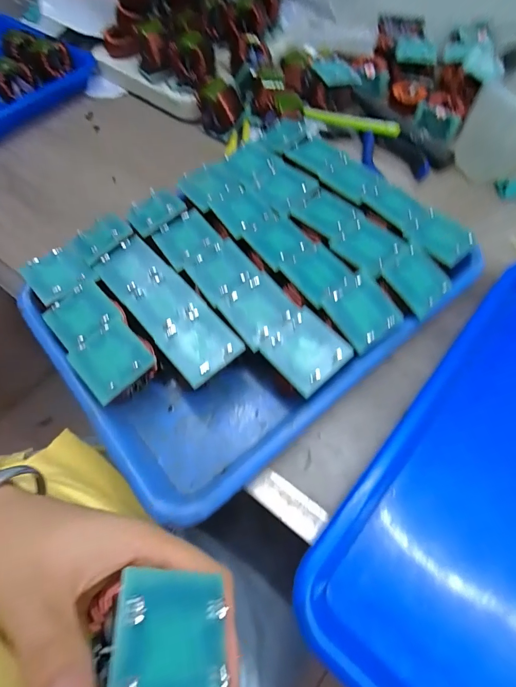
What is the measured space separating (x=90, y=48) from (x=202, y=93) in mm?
231

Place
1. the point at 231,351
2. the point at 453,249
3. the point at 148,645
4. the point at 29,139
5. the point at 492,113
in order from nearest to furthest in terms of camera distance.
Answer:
the point at 148,645 < the point at 231,351 < the point at 453,249 < the point at 492,113 < the point at 29,139

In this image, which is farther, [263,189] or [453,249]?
[263,189]

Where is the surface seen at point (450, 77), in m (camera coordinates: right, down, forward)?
(0.238, -0.330, 0.462)

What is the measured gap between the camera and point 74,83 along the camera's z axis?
1.613ft

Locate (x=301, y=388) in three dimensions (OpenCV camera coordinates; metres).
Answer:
(0.029, 0.030, 0.245)

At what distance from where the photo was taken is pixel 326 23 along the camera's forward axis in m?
0.510

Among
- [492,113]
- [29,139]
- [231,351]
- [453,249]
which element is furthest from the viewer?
[29,139]

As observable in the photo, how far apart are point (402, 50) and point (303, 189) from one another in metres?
0.270

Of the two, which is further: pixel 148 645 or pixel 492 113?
pixel 492 113

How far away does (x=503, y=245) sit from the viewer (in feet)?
1.236

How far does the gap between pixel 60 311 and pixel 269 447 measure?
18.2 centimetres

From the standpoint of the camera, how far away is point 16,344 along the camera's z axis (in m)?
1.330

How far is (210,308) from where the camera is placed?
278 millimetres

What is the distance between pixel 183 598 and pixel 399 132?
471mm

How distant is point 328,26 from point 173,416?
1.872 ft

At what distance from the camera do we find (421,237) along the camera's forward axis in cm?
29.7

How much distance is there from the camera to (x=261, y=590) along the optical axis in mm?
354

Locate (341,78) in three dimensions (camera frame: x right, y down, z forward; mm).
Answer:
(95, -305, 429)

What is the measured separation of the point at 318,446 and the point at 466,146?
1.138 ft

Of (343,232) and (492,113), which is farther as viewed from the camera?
(492,113)

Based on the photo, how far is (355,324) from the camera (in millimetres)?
263

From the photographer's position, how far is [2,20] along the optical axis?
538 millimetres
